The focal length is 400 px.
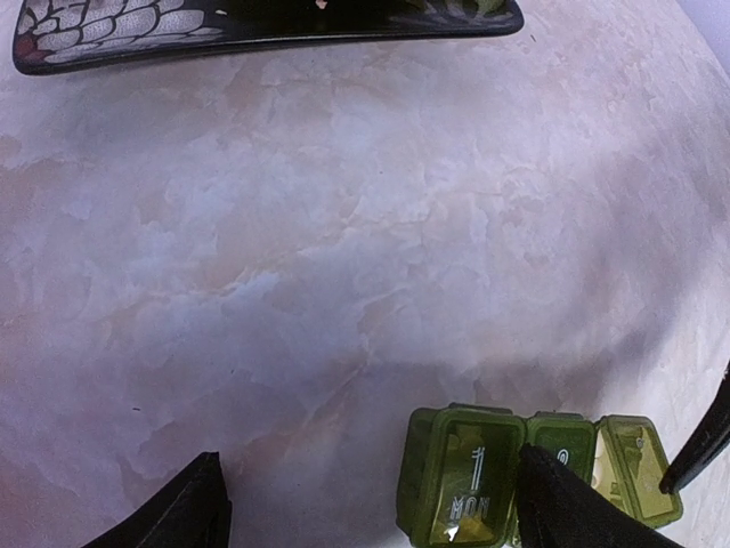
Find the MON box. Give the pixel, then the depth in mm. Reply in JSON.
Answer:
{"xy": [462, 492], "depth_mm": 90}

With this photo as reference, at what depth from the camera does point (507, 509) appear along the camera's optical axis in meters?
0.09

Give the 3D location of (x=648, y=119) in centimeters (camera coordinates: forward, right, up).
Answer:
(19.8, 17.8, 9.8)

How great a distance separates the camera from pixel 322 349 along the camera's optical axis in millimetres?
113

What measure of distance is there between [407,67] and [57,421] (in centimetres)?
17.3

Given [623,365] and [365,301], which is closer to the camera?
[365,301]

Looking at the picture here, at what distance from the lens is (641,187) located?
17.6 centimetres

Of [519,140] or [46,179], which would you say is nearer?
[46,179]

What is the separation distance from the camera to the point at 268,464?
101 millimetres

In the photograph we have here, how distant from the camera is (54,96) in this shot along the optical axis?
104 mm

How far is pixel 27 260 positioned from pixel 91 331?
1.28 inches

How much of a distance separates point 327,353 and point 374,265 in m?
0.03

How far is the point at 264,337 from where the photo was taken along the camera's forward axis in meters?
0.11

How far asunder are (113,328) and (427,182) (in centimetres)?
11.0

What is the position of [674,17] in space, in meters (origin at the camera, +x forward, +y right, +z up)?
(0.295, 0.350, 0.292)

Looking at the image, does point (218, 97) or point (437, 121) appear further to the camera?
point (437, 121)

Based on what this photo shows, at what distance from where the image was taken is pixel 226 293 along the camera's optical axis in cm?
10.9

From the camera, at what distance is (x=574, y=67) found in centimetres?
18.4
